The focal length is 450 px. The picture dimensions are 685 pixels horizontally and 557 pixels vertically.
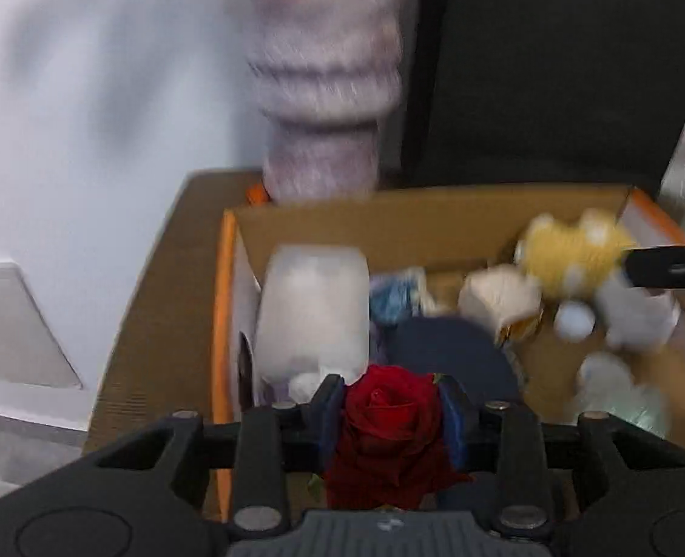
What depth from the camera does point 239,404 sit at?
0.198 metres

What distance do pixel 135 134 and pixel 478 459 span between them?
49.5 cm

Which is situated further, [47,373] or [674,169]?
[47,373]

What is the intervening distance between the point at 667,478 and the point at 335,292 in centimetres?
22.0

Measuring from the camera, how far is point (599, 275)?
286 mm

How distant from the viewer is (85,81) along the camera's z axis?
16.21 inches

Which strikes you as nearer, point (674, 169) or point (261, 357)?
point (261, 357)

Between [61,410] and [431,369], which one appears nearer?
[431,369]

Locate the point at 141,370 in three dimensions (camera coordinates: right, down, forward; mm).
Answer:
(-132, 59, 272)

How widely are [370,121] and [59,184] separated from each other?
0.413 meters

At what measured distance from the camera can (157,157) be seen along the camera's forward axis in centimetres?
48.0

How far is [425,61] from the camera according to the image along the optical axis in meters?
0.342

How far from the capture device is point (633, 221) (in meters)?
0.322

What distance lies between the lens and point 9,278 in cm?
58.4

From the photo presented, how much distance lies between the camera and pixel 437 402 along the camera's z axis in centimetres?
12.9

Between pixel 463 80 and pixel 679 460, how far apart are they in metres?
0.319

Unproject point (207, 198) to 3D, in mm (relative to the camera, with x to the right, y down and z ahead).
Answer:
(-133, -77, 425)
